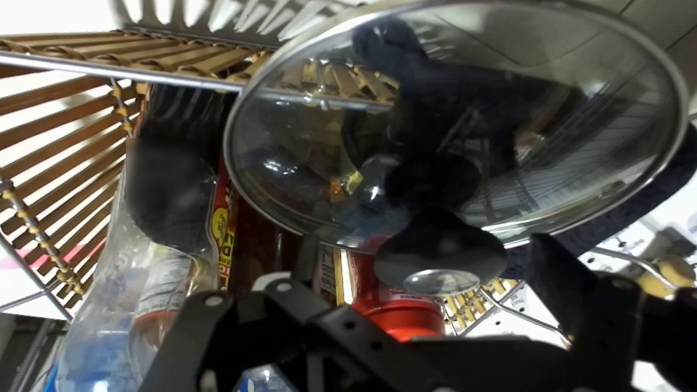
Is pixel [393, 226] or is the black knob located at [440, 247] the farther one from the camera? Pixel [393, 226].
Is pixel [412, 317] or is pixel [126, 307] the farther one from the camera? Pixel [412, 317].
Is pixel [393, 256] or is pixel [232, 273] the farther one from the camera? Pixel [232, 273].
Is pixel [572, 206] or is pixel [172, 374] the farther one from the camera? Pixel [572, 206].
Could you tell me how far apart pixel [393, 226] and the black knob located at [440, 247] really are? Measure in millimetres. Approximately 65 millimetres.
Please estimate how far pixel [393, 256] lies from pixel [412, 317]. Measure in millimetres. Approximately 125 millimetres.
